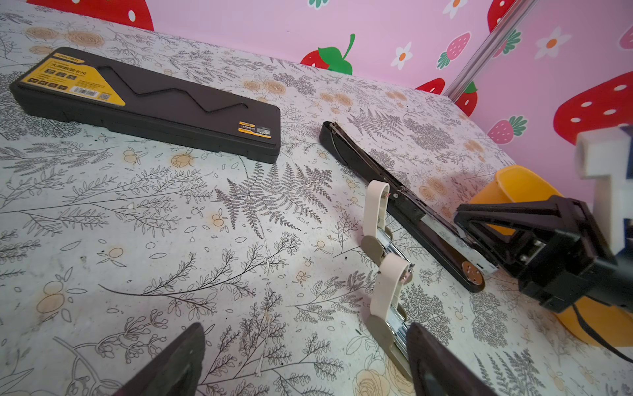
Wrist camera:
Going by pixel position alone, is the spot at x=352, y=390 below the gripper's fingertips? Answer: Yes
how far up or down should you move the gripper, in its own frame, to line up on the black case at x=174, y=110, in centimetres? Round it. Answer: Up 7 centimeters
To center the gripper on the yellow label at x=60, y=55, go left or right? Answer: Left
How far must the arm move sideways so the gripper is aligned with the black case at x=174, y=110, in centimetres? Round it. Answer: Left 14 centimeters
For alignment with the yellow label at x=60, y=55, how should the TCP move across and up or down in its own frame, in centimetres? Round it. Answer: Left 26 centimeters and up 12 centimeters
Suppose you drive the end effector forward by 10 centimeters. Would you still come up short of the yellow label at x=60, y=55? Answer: Yes
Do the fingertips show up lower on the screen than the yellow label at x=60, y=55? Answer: Yes
